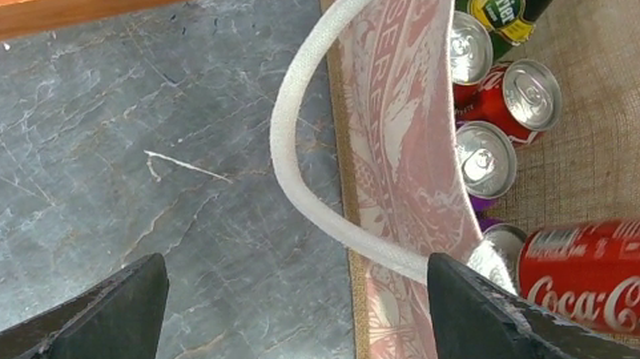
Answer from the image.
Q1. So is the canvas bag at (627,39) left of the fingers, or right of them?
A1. right

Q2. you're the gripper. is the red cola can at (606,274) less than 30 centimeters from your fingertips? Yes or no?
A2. Yes.

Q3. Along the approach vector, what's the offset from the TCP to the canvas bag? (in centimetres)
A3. 21.7

